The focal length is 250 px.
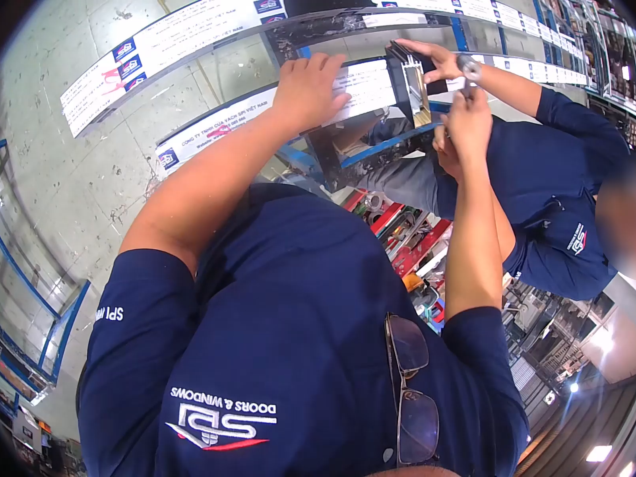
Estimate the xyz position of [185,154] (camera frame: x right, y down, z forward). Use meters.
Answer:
(-0.221, -0.140, 0.345)

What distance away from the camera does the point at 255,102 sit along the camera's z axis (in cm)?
35.0

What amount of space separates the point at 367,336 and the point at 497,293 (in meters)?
0.259

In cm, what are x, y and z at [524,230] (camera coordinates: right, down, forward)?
(50.0, -2.2, 43.7)

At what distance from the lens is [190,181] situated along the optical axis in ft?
0.748

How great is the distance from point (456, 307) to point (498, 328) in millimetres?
77

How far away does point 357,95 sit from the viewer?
0.404 meters

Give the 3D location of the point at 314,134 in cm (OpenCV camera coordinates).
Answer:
(-0.8, -22.0, 48.4)

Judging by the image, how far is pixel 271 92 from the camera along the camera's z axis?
35.3 centimetres

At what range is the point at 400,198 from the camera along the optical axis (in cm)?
90.5

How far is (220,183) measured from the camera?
0.245 meters

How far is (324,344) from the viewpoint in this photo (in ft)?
0.580

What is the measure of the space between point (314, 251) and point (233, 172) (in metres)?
0.127

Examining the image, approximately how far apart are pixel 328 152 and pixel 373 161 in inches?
4.65

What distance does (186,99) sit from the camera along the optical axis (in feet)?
3.021

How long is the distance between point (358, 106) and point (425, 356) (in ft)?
1.404

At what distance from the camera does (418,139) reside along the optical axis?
22.47 inches
